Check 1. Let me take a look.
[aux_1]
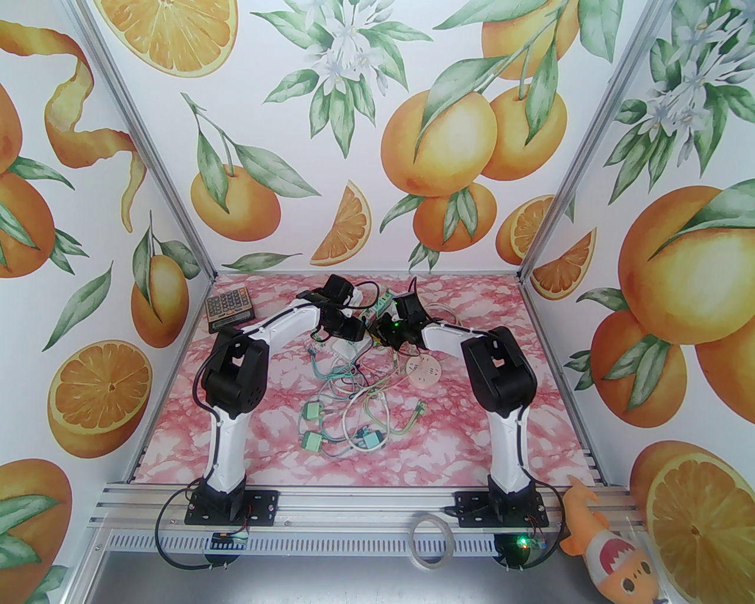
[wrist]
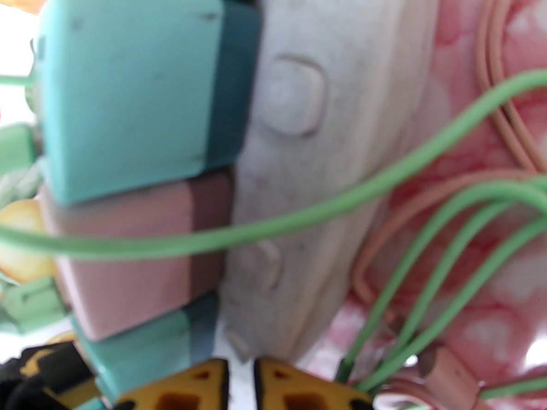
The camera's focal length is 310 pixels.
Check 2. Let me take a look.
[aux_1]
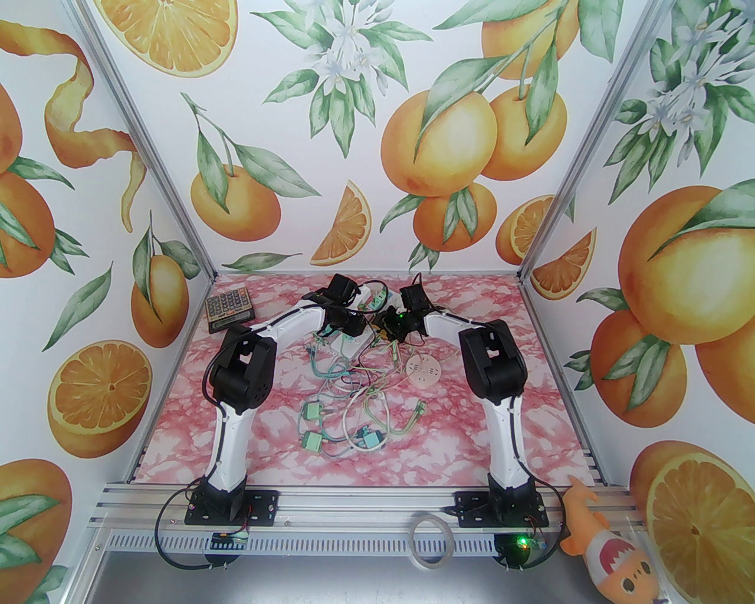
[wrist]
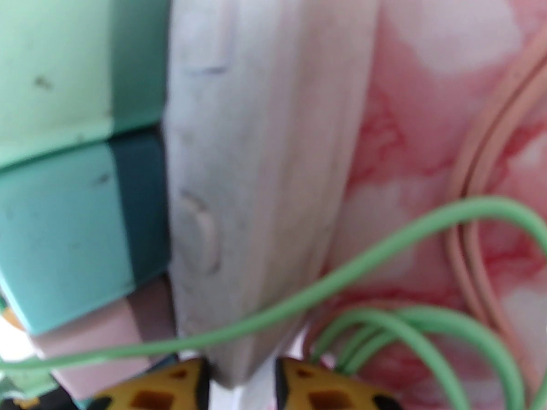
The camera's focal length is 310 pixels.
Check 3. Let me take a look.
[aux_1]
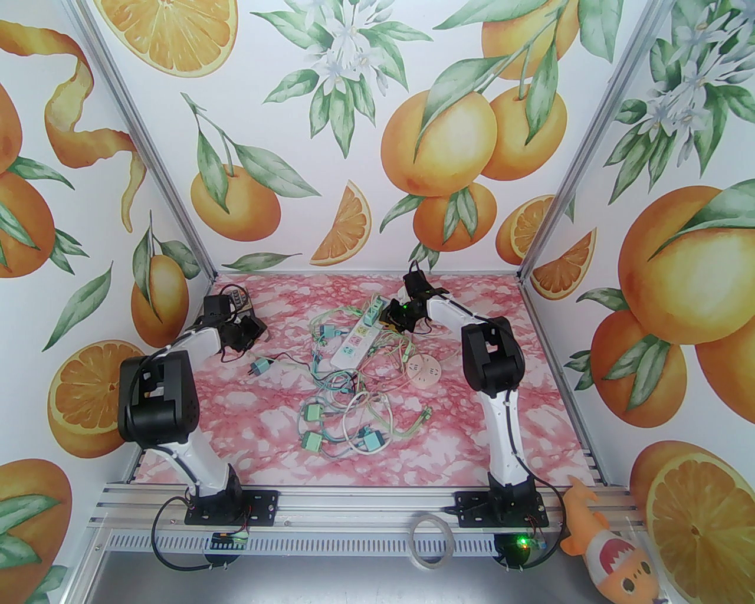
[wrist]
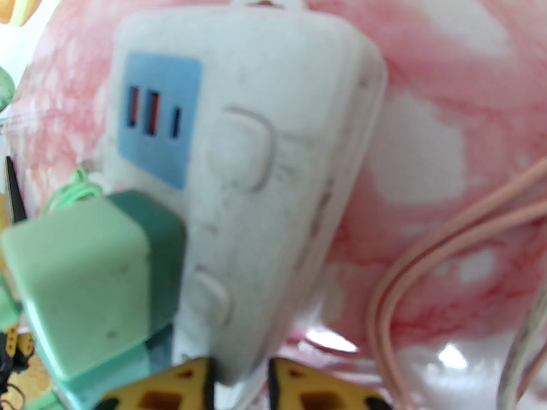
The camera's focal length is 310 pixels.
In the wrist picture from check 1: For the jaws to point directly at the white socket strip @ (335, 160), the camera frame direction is up.
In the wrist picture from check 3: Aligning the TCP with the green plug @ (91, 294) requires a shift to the left.
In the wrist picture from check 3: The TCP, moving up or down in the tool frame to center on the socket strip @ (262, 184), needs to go 6 centimeters up.
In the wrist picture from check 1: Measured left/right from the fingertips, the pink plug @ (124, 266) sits 3 centimeters to the left.
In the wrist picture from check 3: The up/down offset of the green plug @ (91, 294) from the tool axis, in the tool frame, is 4 centimeters up.
